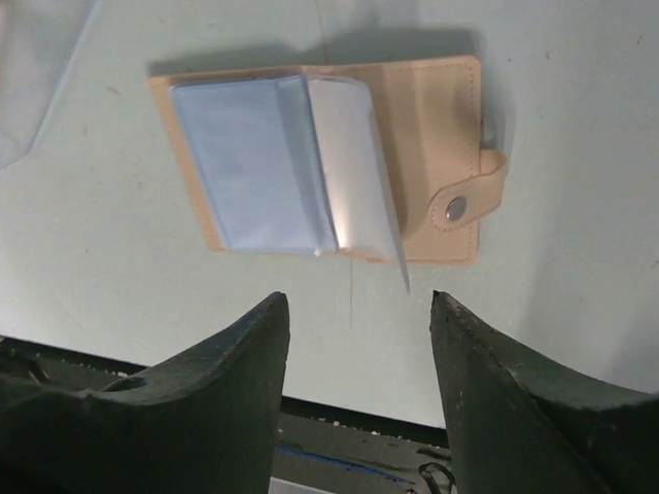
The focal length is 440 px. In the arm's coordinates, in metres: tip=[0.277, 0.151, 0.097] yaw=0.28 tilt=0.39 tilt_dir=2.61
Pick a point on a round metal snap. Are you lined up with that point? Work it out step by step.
Round metal snap: pixel (458, 200)
Where the gripper would land: (406, 190)
Offset right in the picture ~ 0.026 m
Offset up in the picture ~ 0.007 m, after correcting for the viewing angle (in raw pixels, the point is below the landing spot)
Picture right, in the arm's axes = (cos(yaw), sin(yaw)) = (cos(0.28), sin(0.28)) = (0.961, 0.276)
Picture up, in the arm's axes = (-sin(yaw), cos(yaw)) = (-0.276, 0.961)
Move = offset right * picture right + offset up * picture up = 0.026 * (0.961, 0.276) + 0.007 * (-0.276, 0.961) = (0.023, 0.014) m
Goal = tip + move = (0.277, 0.151) + (0.023, 0.014) = (0.300, 0.165) m
Length of the move = sqrt(0.023**2 + 0.014**2) = 0.027 m
Lined up (within 0.02 m)? 0.027 >= 0.02, so no
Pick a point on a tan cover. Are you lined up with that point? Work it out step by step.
Tan cover: pixel (425, 92)
Where the gripper would land: (406, 190)
Offset right in the picture ~ 0.007 m
Offset up in the picture ~ 0.048 m
Picture right, in the arm's axes = (cos(yaw), sin(yaw)) = (cos(0.28), sin(0.28)) = (0.961, 0.276)
Picture up, in the arm's axes = (-sin(yaw), cos(yaw)) = (-0.276, 0.961)
Move = offset right * picture right + offset up * picture up = 0.007 * (0.961, 0.276) + 0.048 * (-0.276, 0.961) = (-0.007, 0.048) m
Goal = tip + move = (0.277, 0.151) + (-0.007, 0.048) = (0.270, 0.199) m
Length of the move = sqrt((-0.007)**2 + 0.048**2) = 0.049 m
Lined up (within 0.02 m)? 0.049 >= 0.02, so no
